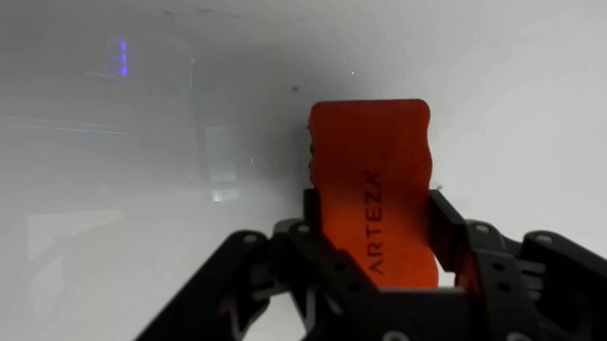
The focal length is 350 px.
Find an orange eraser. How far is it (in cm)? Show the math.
Pixel: (372, 138)
Opposite edges: (318, 197), (427, 192)
Apparent size = √((427 − 318)² + (197 − 192)²) = 109 px
Actual size ≈ 4.8 cm
Depth = focal length × actual size ÷ apparent size = 350 × 4.8 ÷ 109 = 15.4 cm
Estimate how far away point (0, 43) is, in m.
0.185
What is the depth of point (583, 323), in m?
0.102
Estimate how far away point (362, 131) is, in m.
0.153
